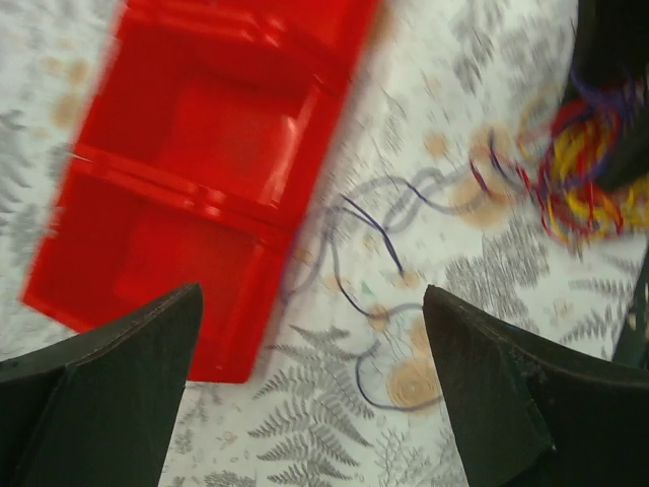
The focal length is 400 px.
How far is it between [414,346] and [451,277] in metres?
0.058

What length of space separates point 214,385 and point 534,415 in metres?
0.302

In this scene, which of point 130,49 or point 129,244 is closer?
point 130,49

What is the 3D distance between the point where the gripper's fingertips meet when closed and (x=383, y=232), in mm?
171

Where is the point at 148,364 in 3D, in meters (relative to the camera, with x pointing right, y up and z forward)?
(-0.044, -0.031, 0.104)

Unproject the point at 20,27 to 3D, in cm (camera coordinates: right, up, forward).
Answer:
(-32.8, 24.3, 43.6)

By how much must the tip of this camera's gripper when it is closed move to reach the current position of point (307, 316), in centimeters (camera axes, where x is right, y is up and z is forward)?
(-0.6, -3.7, 17.0)

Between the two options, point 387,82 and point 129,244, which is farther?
point 129,244

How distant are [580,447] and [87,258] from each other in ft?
1.168

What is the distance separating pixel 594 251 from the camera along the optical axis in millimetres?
268

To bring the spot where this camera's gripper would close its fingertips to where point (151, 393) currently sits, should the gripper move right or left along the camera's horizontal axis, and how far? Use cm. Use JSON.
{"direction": "left", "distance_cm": 4.3}

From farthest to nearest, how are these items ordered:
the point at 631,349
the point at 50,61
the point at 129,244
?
1. the point at 50,61
2. the point at 129,244
3. the point at 631,349

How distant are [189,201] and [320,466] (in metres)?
0.223

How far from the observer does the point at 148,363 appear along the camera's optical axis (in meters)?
0.104

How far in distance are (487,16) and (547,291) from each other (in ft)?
0.693

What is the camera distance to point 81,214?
314mm

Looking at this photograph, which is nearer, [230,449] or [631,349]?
[631,349]

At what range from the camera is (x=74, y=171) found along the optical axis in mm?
298

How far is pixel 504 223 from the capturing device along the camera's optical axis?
0.286m

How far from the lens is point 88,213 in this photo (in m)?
0.319

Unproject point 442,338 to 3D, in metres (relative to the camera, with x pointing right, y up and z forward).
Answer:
(0.042, -0.030, 0.131)

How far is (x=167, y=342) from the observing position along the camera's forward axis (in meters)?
0.117

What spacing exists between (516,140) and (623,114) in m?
0.071

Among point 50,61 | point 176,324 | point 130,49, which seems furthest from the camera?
point 50,61

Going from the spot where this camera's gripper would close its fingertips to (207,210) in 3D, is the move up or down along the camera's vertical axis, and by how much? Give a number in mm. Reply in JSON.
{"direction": "up", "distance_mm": 42}

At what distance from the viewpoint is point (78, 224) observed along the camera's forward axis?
31.5 cm

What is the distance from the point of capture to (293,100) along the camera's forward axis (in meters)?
0.336
